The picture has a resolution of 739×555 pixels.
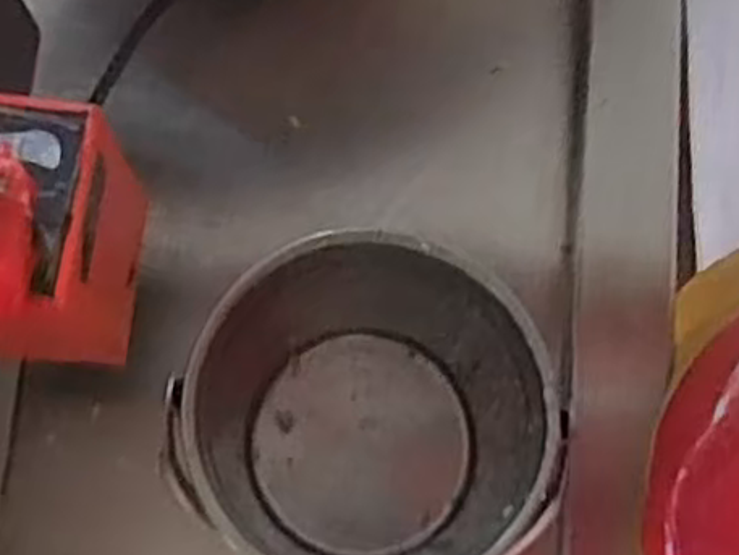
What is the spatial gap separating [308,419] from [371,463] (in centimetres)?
3.7

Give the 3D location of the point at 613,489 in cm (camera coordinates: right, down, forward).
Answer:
(15.1, 13.1, 70.3)

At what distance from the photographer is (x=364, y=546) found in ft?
1.734

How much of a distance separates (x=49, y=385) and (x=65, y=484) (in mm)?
47

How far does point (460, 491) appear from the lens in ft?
1.745

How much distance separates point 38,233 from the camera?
14.88 inches

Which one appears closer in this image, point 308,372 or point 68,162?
point 68,162

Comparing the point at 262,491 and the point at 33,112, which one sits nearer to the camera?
the point at 33,112

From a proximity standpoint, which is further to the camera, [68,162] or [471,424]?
[471,424]

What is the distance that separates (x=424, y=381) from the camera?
0.548 metres

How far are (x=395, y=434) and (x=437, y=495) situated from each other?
35 mm

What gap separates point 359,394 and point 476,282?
14.0cm

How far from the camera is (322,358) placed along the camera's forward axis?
547mm

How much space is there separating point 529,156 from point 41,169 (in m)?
0.288

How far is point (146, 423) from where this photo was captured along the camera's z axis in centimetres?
55.2

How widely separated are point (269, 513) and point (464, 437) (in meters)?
0.098

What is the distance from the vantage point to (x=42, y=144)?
15.26 inches

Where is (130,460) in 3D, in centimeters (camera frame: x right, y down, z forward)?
(-11.6, 8.8, 54.5)

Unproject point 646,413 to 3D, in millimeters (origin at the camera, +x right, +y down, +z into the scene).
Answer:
(176, 86, 719)

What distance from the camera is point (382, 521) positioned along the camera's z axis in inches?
20.99

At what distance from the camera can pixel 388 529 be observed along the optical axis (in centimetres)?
53.2
